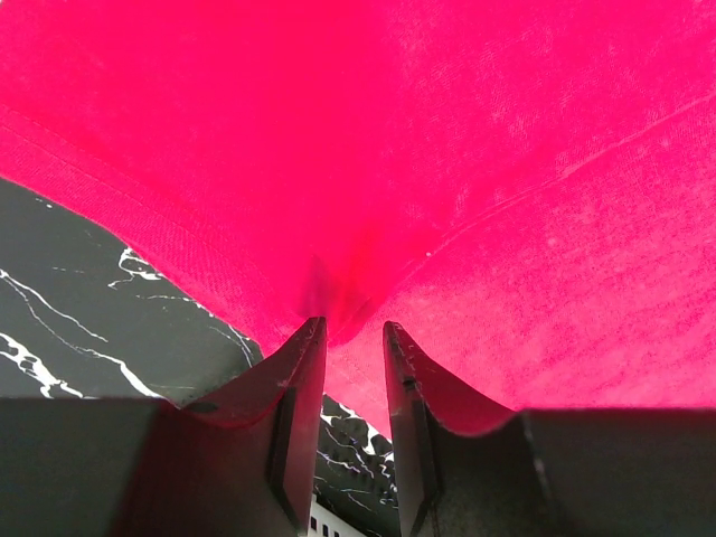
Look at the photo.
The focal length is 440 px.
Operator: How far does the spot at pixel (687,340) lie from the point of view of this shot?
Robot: Around 6.7in.
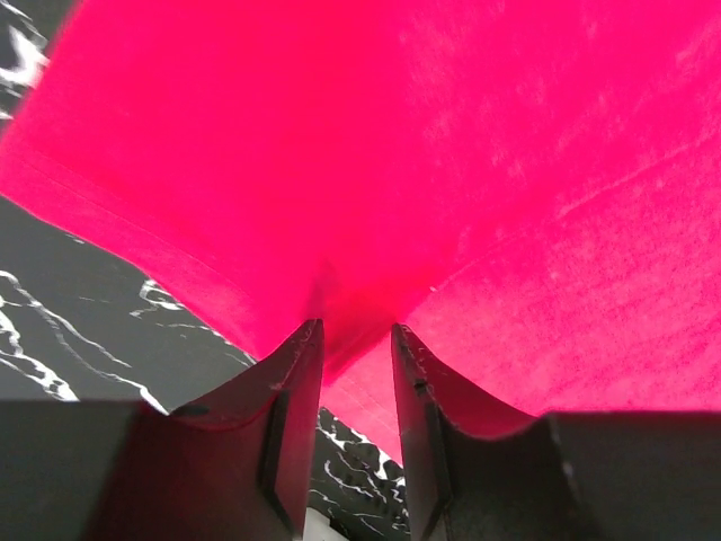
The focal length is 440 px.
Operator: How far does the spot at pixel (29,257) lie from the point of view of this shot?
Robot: Around 7.0in.
